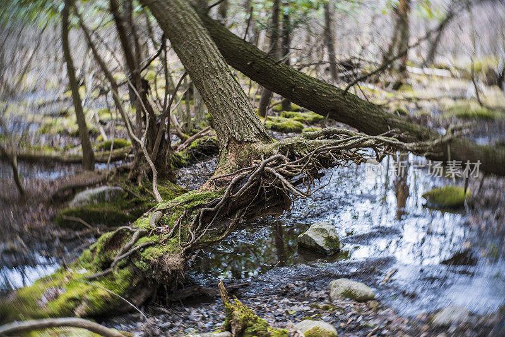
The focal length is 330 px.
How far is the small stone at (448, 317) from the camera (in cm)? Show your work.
Endpoints: (431, 319), (469, 313)
True size ≈ 36.2 cm
Size in pixels = √((469 − 431)² + (319 − 313)²) = 38 px
Distance from the camera = focal length × true size / size in pixels = 330 × 36.2 / 38 = 314.4 cm
